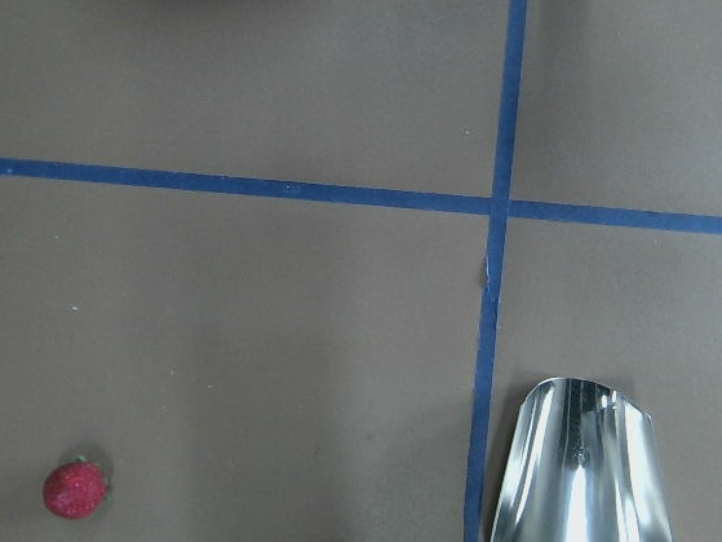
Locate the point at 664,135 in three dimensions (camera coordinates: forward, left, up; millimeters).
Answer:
(336, -173, 77)

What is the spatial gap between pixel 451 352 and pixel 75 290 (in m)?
0.222

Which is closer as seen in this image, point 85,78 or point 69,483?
point 69,483

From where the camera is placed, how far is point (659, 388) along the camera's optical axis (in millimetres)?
338

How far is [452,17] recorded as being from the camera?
1.119 feet

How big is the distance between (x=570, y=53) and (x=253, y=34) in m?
0.182

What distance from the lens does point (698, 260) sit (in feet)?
1.101

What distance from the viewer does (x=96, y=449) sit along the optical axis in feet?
1.160

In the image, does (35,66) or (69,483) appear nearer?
(69,483)

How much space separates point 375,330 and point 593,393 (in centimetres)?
12.8

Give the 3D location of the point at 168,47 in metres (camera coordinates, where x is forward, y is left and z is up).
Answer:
(0.349, 0.112, 0.130)

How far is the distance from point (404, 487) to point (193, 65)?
273mm

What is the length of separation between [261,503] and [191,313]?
0.118m

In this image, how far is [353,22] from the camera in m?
0.344

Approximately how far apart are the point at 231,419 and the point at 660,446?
24.7 cm

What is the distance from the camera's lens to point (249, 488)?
34.9 centimetres

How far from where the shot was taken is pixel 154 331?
351 mm

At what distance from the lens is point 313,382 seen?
34.7 cm

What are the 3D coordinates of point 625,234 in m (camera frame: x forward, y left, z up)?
(0.337, -0.151, 0.021)

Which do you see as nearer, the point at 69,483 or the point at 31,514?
the point at 69,483

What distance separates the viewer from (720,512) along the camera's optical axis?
1.104ft
